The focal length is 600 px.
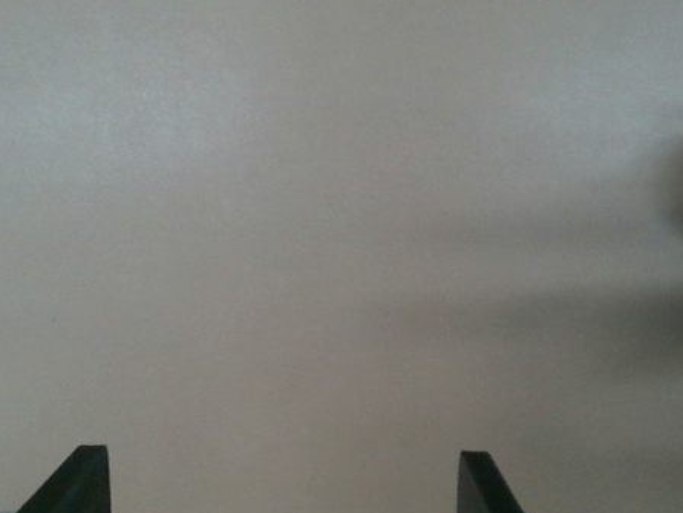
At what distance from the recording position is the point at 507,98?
0.608 m

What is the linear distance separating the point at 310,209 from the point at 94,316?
0.258 metres

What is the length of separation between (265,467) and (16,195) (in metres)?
0.396

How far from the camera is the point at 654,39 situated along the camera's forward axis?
606 millimetres

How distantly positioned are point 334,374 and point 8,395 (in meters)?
0.358

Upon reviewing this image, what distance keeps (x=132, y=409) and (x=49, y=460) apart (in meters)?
0.113

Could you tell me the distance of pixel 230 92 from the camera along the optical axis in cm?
59.6

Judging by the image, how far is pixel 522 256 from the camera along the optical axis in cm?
63.3

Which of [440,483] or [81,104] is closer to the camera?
[81,104]

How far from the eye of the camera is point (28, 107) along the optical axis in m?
0.589

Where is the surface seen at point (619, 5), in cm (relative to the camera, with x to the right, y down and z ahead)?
(27.7, -25.1, 59.9)

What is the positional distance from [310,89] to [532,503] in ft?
1.689

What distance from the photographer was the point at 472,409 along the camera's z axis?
655 mm

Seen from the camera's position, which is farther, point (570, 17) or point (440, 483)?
point (440, 483)

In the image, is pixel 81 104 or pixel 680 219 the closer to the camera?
pixel 81 104

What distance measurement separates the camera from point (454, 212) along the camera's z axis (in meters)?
0.623

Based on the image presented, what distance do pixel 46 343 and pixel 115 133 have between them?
23.8 centimetres

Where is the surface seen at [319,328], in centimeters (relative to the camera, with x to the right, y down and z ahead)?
(-2.4, 7.7, 63.6)

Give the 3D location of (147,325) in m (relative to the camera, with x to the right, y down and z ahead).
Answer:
(-0.208, 0.074, 0.628)

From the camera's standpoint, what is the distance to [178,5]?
1.904 feet

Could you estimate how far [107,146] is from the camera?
0.598 m
